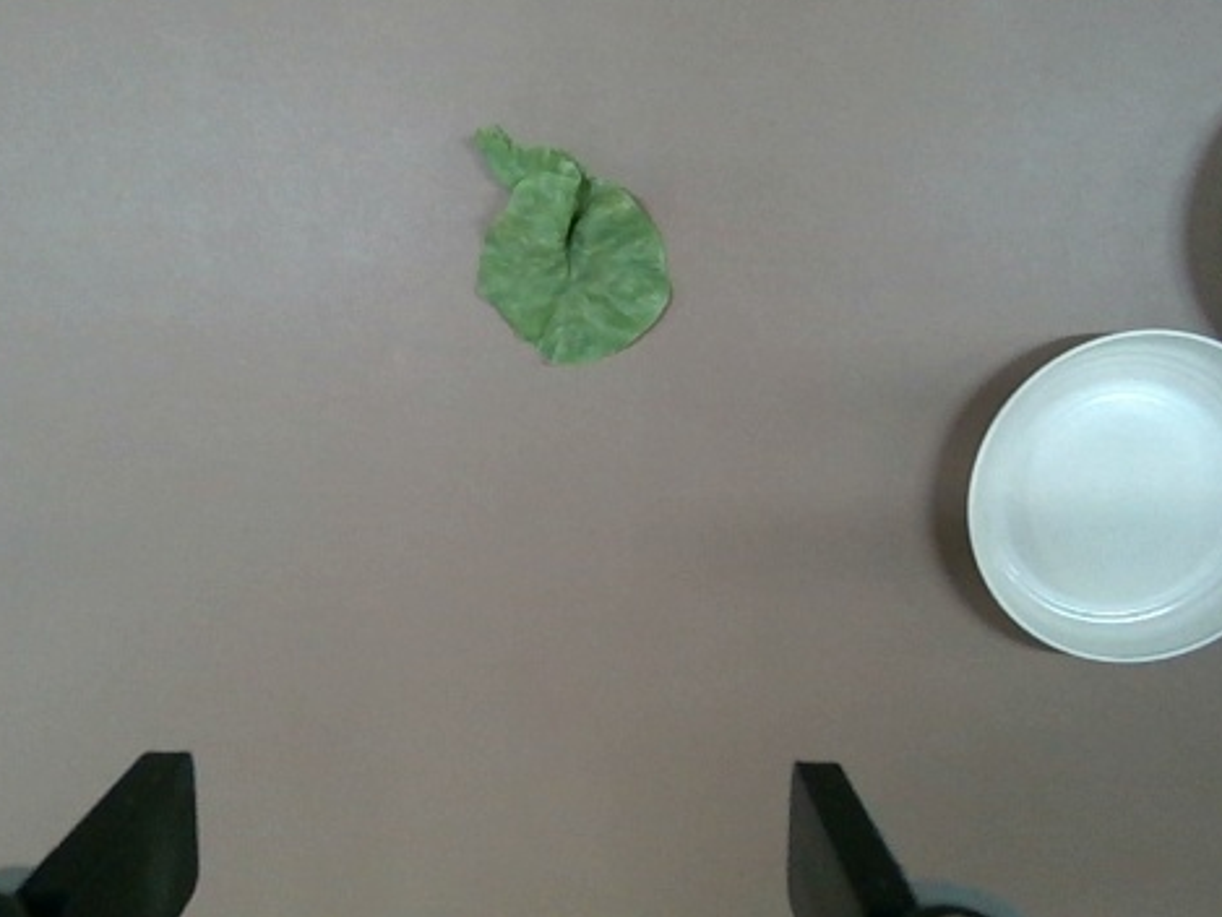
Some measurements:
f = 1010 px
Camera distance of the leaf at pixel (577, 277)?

~23.5 inches

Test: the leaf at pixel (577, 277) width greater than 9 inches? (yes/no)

no

